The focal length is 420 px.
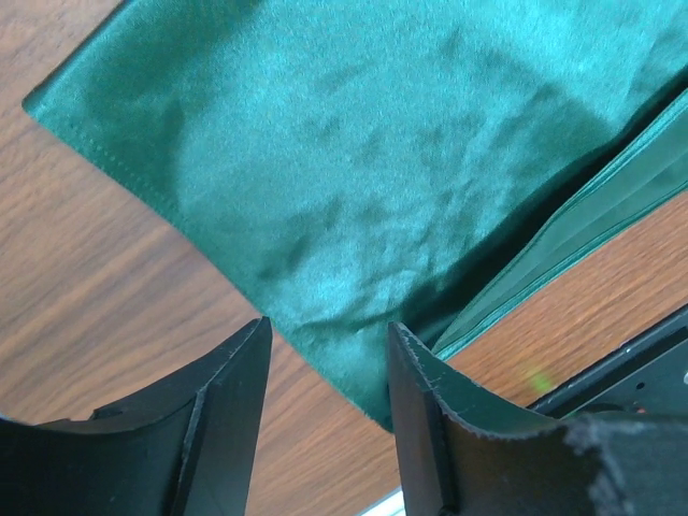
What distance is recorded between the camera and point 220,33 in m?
0.167

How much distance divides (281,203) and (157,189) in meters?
0.055

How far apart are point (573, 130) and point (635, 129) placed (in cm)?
3.7

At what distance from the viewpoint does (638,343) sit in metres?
0.281

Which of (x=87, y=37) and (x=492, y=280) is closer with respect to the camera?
(x=87, y=37)

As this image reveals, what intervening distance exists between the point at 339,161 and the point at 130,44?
0.096 meters

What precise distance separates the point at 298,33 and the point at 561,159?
0.144 metres

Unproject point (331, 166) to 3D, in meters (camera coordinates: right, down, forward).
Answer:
(-0.009, -0.045, 0.197)

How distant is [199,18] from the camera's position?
163mm

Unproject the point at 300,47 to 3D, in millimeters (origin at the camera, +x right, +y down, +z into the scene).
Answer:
(-21, -90, 175)

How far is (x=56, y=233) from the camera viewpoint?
7.36 inches

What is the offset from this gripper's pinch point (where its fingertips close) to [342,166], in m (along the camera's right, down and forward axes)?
(0.004, -0.069, 0.049)

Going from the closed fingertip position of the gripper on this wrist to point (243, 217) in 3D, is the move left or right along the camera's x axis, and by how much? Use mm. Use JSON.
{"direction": "left", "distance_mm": 43}

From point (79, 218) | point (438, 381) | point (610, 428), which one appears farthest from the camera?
point (79, 218)

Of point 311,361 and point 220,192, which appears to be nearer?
point 220,192

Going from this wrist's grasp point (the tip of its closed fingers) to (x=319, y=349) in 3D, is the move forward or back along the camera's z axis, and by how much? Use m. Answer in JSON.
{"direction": "forward", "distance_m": 0.087}

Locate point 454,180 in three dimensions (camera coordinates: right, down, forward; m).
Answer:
(0.052, -0.041, 0.210)

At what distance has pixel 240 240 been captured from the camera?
203 mm

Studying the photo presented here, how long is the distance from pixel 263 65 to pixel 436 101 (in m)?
0.079

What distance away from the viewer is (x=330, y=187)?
201 mm

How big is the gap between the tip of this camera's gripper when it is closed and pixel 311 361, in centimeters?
9.6

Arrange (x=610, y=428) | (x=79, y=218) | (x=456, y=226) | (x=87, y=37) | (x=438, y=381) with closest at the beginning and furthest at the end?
(x=610, y=428) → (x=438, y=381) → (x=87, y=37) → (x=79, y=218) → (x=456, y=226)

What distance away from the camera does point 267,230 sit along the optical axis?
20.3 cm

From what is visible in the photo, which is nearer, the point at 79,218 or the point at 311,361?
the point at 79,218

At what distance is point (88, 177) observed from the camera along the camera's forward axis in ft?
0.592

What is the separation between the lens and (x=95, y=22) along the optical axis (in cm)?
15.9

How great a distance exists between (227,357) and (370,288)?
0.128m
